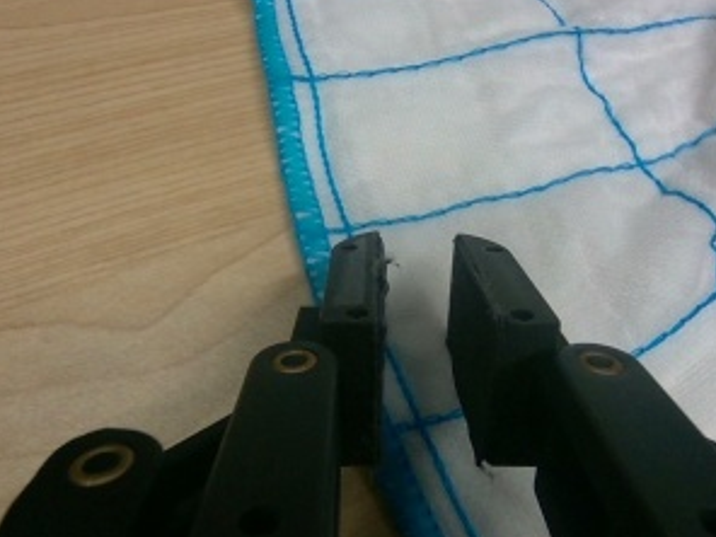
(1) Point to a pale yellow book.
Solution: I don't see any pale yellow book in this image.
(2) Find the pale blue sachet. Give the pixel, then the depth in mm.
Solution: The camera can't see the pale blue sachet from here.
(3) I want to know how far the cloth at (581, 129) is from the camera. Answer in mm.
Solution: The range from the camera to the cloth at (581, 129) is 143 mm.
